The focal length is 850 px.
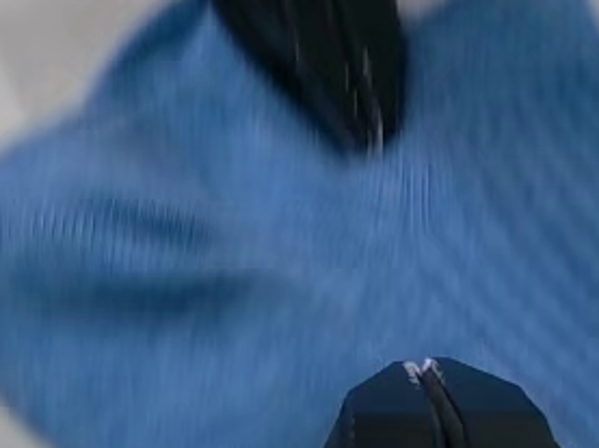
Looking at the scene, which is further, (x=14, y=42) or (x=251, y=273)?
(x=14, y=42)

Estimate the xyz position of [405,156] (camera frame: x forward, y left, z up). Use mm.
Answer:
(136, -17, 11)

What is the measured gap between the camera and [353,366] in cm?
11.4

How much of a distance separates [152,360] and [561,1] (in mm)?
89

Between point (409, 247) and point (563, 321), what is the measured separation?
2.5 cm

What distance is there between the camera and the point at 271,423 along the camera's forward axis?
0.108m

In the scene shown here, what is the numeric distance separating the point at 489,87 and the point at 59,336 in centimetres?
7.8

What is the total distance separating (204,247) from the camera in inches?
4.99

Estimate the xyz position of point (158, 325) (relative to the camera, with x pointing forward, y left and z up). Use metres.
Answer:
(0.120, 0.020, -0.014)

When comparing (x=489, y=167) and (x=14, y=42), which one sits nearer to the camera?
(x=489, y=167)

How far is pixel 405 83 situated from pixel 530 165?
26mm

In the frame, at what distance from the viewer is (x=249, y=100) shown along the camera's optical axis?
0.490 ft

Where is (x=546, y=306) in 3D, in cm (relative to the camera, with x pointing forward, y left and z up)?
(11.6, -3.5, -1.1)

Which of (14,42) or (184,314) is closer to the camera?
(184,314)

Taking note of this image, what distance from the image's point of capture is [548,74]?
13.7 centimetres

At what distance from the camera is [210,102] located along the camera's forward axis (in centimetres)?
15.0

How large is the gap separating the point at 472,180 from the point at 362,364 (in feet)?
0.116

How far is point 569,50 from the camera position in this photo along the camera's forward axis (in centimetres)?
13.7

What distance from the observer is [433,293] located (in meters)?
0.120

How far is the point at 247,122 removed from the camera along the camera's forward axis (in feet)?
0.482
